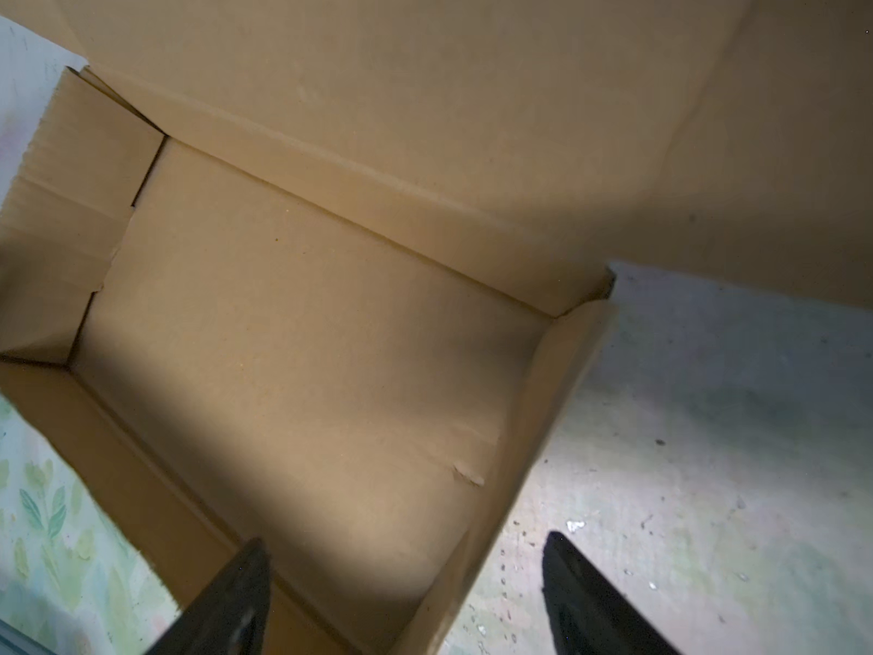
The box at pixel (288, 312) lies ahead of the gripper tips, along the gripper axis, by 0.12 meters.
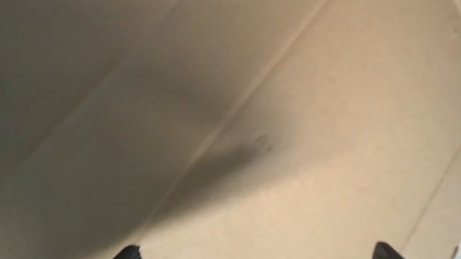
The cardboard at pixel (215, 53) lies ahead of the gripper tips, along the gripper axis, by 0.06 meters.
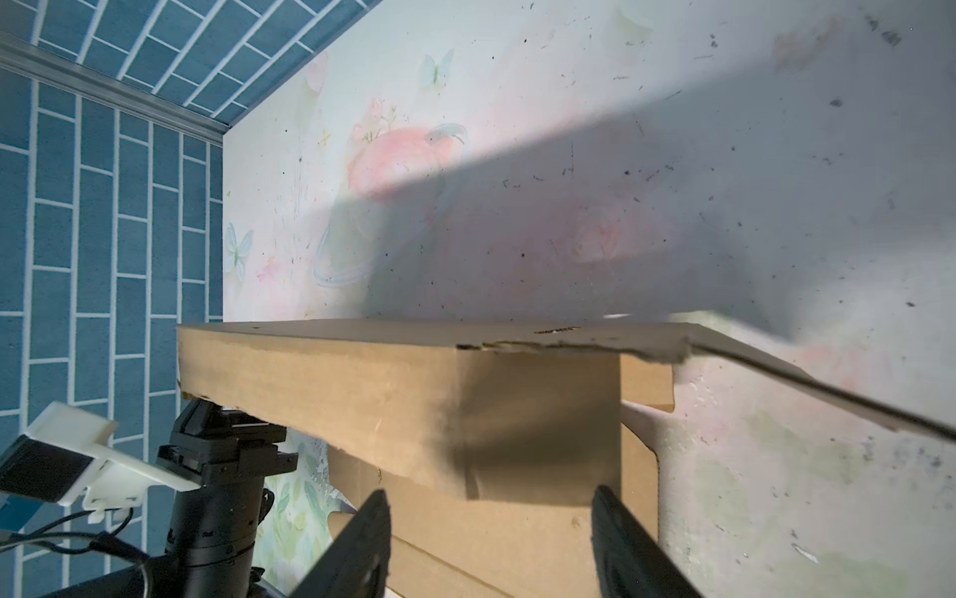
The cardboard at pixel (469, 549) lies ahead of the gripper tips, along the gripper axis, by 0.12 meters.
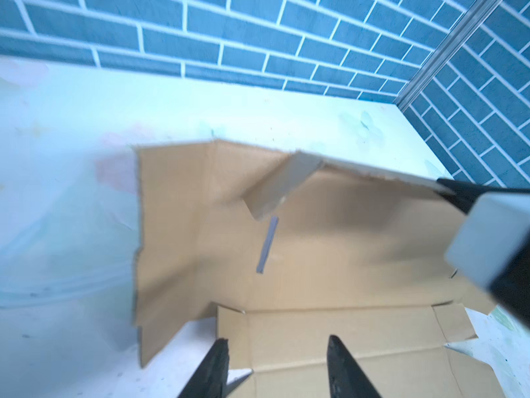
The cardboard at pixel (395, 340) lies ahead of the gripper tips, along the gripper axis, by 0.11 meters.
